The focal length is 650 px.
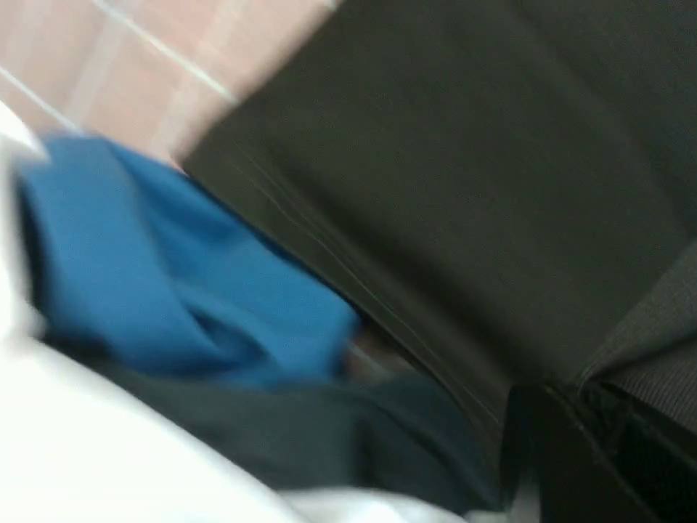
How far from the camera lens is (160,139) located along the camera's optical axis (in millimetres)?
252

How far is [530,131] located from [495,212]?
2.7cm

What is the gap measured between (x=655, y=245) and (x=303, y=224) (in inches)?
4.40

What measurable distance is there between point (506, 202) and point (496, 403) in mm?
64

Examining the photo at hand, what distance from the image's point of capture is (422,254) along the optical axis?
0.726 feet

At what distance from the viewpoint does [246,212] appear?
0.236 m

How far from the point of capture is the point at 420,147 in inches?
8.66

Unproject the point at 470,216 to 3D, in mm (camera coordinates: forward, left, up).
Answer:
(216, -40, 15)

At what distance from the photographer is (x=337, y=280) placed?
0.741 ft

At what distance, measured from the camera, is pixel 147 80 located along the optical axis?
0.252 m

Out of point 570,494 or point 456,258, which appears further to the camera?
point 456,258

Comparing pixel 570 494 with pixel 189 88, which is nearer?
pixel 570 494

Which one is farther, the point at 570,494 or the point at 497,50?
the point at 497,50

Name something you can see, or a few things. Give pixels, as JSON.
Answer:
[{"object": "dark charcoal cloth", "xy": [298, 428]}]

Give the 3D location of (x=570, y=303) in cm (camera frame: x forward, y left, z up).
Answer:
(20.8, -6.9, -1.3)

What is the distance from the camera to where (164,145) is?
25.1cm

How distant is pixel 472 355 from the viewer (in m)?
0.217
